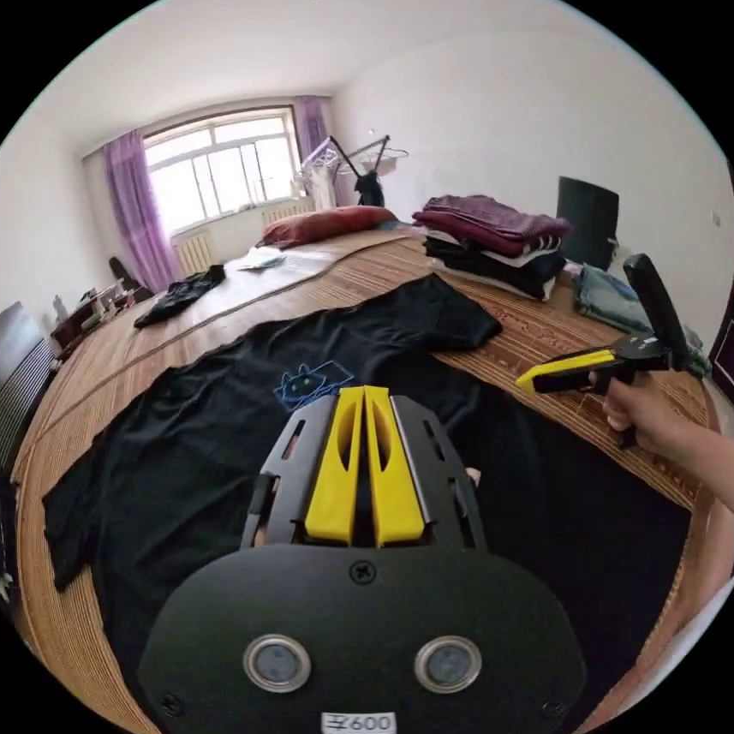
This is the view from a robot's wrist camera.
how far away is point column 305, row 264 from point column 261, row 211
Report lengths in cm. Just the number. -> 346.3
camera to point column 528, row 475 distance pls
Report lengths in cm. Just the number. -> 22.6
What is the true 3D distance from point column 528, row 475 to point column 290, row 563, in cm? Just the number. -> 28.7
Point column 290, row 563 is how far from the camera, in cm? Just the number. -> 4.3
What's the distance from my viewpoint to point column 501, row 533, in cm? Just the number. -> 18.8
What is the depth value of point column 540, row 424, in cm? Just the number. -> 26.7
